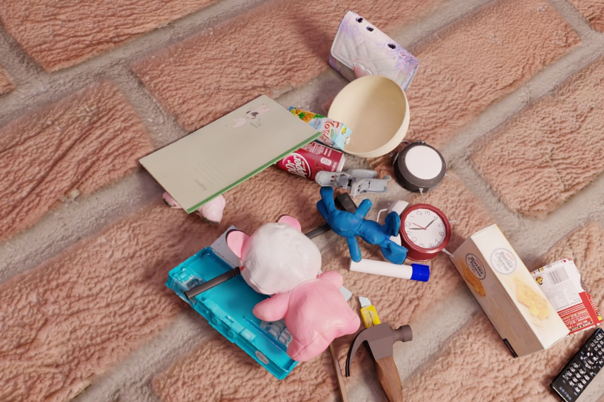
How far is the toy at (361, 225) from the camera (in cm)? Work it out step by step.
Endpoints: (321, 187), (403, 263)
Real size ≈ 17.7 cm
Size in the image = √((403 − 321)² + (263 − 187)²) = 112 px
Focal length ≈ 560 px
Distance = focal length × real size ÷ size in the image = 560 × 17.7 ÷ 112 = 88.5 cm
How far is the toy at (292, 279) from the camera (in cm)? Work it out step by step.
Endpoints: (267, 222), (321, 352)
Real size ≈ 20.2 cm
Size in the image = √((321 − 267)² + (352 − 222)²) = 141 px
Distance = focal length × real size ÷ size in the image = 560 × 20.2 ÷ 141 = 80.2 cm
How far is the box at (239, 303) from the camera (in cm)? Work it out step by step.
Endpoints: (198, 251), (289, 374)
Real size ≈ 23.5 cm
Size in the image = √((289 − 198)² + (374 − 251)²) = 153 px
Distance = focal length × real size ÷ size in the image = 560 × 23.5 ÷ 153 = 86.0 cm
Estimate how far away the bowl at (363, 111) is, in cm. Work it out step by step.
Endpoints: (370, 75), (369, 158)
Real size ≈ 14.7 cm
Size in the image = √((370 − 369)² + (158 − 75)²) = 83 px
Distance = focal length × real size ÷ size in the image = 560 × 14.7 ÷ 83 = 99.2 cm
